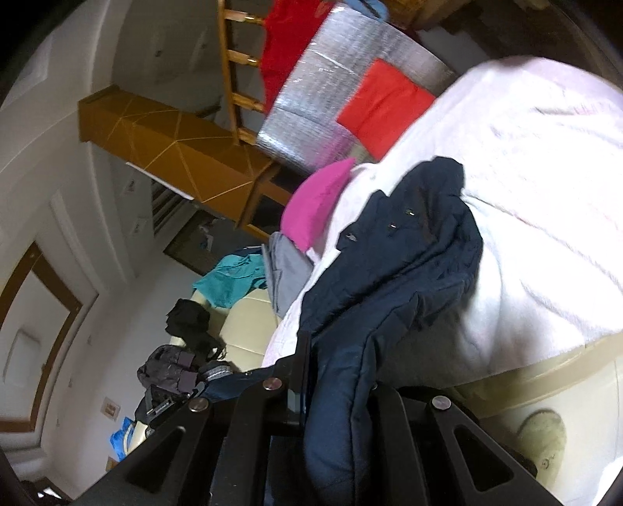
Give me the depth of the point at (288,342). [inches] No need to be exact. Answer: 31 inches
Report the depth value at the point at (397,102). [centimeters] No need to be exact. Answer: 76 centimeters
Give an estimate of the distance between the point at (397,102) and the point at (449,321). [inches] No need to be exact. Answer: 37 inches
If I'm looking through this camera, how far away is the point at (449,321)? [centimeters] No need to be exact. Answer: 24 centimeters
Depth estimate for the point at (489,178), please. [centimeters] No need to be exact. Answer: 26 centimeters
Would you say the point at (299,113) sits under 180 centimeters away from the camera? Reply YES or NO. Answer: YES
